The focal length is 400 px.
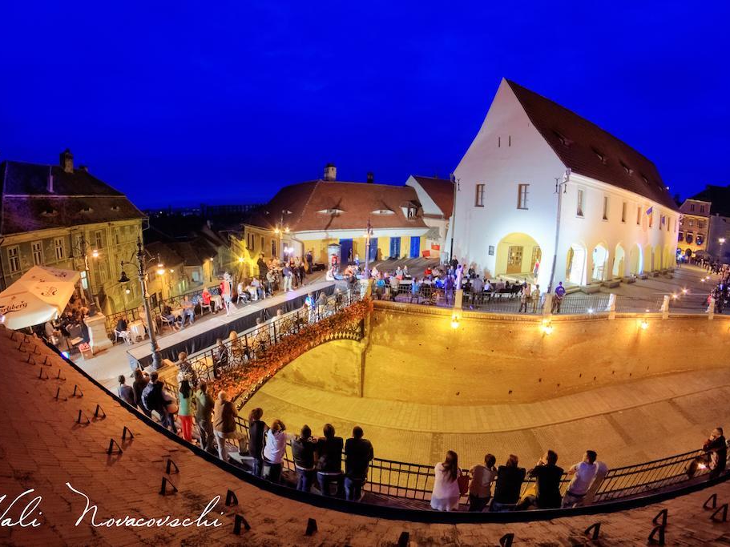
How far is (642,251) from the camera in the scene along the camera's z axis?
2895 cm

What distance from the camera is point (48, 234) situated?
25.5m

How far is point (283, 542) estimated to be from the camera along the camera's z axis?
161 inches

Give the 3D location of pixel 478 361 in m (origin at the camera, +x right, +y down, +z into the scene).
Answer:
(5.15, 3.99, 18.24)

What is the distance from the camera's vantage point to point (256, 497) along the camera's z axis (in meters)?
5.05

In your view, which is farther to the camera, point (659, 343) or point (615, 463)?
point (659, 343)

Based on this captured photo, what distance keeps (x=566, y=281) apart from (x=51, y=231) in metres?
31.5

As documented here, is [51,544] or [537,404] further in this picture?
[537,404]

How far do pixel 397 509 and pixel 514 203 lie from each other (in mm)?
21087

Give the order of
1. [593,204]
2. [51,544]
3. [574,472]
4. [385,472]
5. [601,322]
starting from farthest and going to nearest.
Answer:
1. [593,204]
2. [601,322]
3. [385,472]
4. [574,472]
5. [51,544]

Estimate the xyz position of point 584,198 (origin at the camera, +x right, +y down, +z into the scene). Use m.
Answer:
(12.18, -4.17, 22.32)

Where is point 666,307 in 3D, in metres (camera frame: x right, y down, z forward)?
(14.54, 1.62, 19.40)

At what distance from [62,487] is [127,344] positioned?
10468 mm

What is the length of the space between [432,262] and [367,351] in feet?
46.5

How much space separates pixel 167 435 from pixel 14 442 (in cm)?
213

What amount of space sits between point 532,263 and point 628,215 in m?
6.79

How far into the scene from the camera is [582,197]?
22247 millimetres

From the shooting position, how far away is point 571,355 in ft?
60.8

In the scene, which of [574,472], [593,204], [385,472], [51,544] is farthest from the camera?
[593,204]

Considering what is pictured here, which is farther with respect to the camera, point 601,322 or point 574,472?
point 601,322

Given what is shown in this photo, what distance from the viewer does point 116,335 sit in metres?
13.7

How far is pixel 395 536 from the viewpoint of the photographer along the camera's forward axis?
4420mm

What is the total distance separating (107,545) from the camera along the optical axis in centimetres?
352
